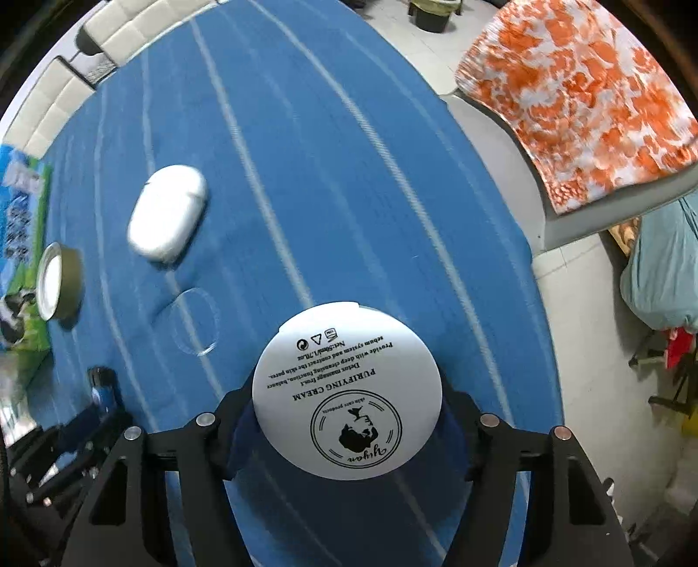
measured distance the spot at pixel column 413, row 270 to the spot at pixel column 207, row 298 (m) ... 0.11
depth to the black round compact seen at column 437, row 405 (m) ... black round compact not visible
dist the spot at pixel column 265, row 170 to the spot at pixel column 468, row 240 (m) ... 0.12
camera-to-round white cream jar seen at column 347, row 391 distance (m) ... 0.09
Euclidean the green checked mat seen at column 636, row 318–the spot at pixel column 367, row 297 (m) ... can't see any green checked mat
